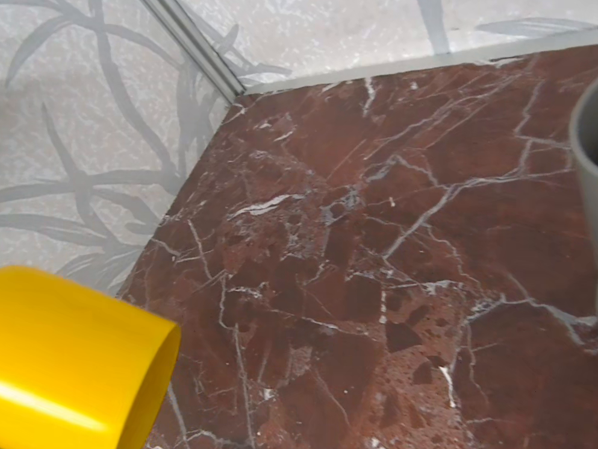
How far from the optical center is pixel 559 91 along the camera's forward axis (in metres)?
0.365

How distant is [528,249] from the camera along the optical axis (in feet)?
1.007

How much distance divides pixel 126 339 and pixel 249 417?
0.218 meters

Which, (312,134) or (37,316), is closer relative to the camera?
(37,316)

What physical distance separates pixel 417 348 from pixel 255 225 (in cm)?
25.5

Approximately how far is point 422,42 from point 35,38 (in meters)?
0.514

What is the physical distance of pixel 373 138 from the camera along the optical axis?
18.19 inches

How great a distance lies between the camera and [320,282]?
0.394m

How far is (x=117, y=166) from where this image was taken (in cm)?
65.6

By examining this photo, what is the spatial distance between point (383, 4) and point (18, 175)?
0.530 meters

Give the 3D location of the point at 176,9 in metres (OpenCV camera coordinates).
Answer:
(-0.201, -0.319, 0.665)

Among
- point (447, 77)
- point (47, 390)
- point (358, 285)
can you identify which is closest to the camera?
point (47, 390)

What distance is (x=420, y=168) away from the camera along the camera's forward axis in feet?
1.321

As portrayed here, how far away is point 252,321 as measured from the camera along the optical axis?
416 millimetres

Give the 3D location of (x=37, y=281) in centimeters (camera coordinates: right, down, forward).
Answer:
(-12.8, 2.6, 18.2)

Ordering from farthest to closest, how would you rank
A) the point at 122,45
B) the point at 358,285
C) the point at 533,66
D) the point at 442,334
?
1. the point at 122,45
2. the point at 533,66
3. the point at 358,285
4. the point at 442,334

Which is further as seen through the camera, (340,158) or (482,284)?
(340,158)

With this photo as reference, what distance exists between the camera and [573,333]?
263 mm

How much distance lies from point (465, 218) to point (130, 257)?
0.555 m

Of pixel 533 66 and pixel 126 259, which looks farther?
pixel 126 259

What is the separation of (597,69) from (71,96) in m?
0.624

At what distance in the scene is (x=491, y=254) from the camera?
319 mm

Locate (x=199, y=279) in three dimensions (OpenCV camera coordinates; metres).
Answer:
(-0.130, 0.067, 0.509)
